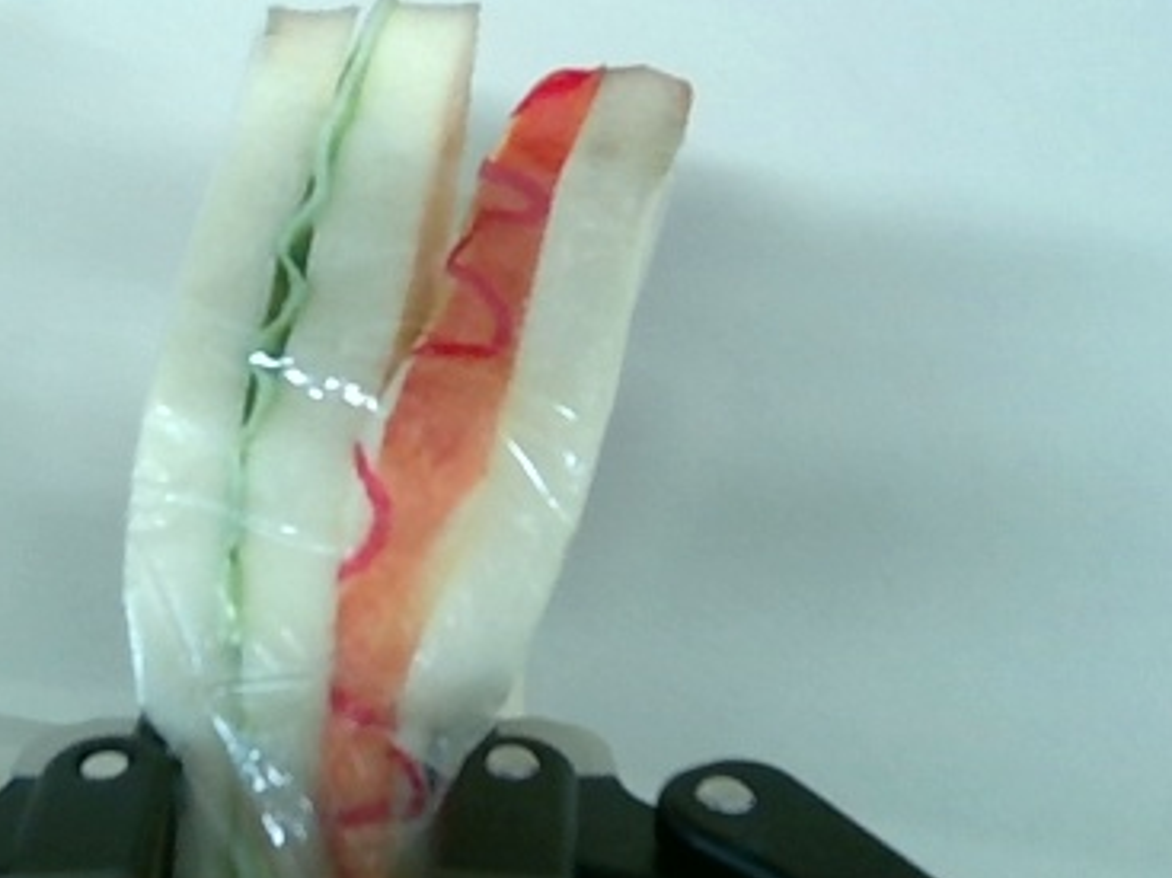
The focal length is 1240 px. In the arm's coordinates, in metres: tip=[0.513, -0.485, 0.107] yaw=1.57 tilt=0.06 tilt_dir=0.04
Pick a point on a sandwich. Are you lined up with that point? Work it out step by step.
Sandwich: pixel (375, 448)
Going straight down, the gripper lands at: (338, 665)
Offset right in the image ≈ 0.007 m
Offset up in the image ≈ 0.042 m
Image right, in the arm's axes = (cos(yaw), sin(yaw)) = (cos(1.57), sin(1.57)) = (0.001, 1.000)
Image up, in the arm's axes = (-sin(yaw), cos(yaw)) = (-1.000, 0.001)
Move = offset right · image right + offset up · image up = 0.007 · (0.001, 1.000) + 0.042 · (-1.000, 0.001) = (-0.042, 0.007) m
Target = tip + move = (0.513, -0.485) + (-0.042, 0.007) = (0.471, -0.478) m
Length of the move = √((-0.042)² + 0.007²) = 0.043 m
Lined up (within 0.02 m)? 0.043 ≥ 0.02, so no
